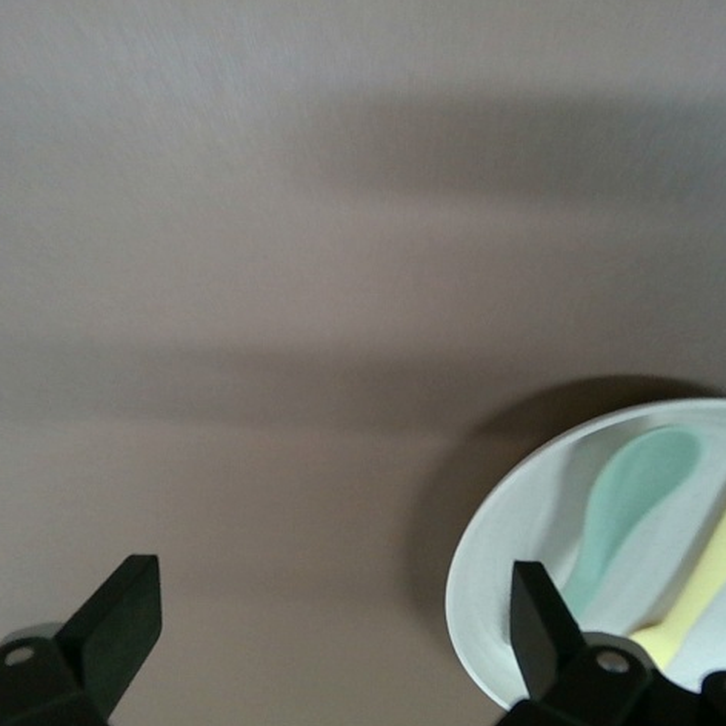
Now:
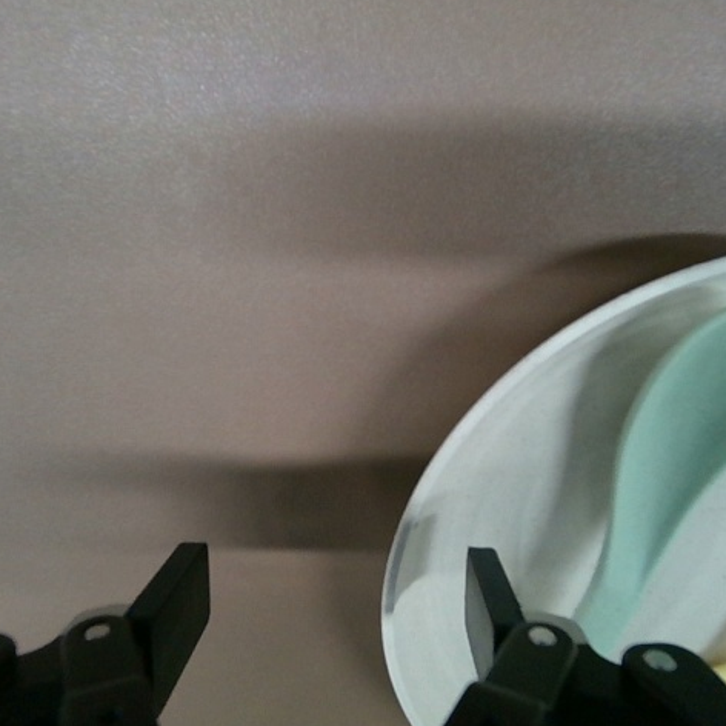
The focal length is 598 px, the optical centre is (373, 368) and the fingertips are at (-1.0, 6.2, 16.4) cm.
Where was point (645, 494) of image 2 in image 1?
[603, 524]
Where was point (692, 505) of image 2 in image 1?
[632, 531]
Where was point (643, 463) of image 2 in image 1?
[603, 507]
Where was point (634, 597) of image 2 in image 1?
[597, 583]
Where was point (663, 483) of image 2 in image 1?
[615, 518]
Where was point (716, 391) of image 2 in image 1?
[645, 470]
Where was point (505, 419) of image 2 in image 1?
[522, 479]
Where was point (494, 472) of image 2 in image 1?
[515, 508]
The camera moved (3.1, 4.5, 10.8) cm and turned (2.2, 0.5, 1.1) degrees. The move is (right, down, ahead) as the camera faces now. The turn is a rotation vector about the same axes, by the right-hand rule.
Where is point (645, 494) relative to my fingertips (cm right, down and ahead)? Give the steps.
Same point in image 1: (603, 524)
Lens distortion: small
With the camera's turn undone = (603, 524) rotated by (-2.2, -0.5, -1.1) degrees = (603, 544)
Shift in y = 544 - 494 = 50 px
Pixels from centre = 544 - 368 = 176 px
Depth = (focal length × move down - pixels from centre × move ahead) / shift = (598 × 4.5 - 176 × 10.8) / 50 = (2691 - 1900.8) / 50 = 790.2 / 50 = 15.8 cm
Right of the camera = (x - centre x) × depth / focal length = (645 - 373) × 15.8 / 598 = 7.2 cm
Down from the camera = (y - centre y) × depth / focal length = (494 - 368) × 15.8 / 598 = 3.3 cm
From the fingertips = (right, down, depth) - fingertips = (7.2, 3.3, 15.8) - (-1.0, 6.2, 16.4) = (8.2, -2.9, -0.6) cm
If I closed now, would that point be between the fingertips? no
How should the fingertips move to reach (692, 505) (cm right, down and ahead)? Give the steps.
Same point in image 1: (632, 531)
Lens distortion: small
With the camera's turn undone = (632, 531) rotated by (-2.2, -0.5, -1.1) degrees = (632, 550)
Shift in x = 632 - 692 = -60 px
Pixels from centre = 632 - 373 = 259 px
Depth = (focal length × move right - pixels from centre × move ahead) / shift = (598 × 3.1 - 259 × 10.8) / (-60) = (1853.8 - 2797.2) / (-60) = -943.4 / (-60) = 15.7 cm
Right of the camera = (x - centre x) × depth / focal length = (692 - 373) × 15.7 / 598 = 8.4 cm
Down from the camera = (y - centre y) × depth / focal length = (505 - 368) × 15.7 / 598 = 3.6 cm
From the fingertips = (right, down, depth) - fingertips = (8.4, 3.6, 15.7) - (-1.0, 6.2, 16.4) = (9.4, -2.6, -0.7) cm
If I closed now, would that point be between the fingertips? no
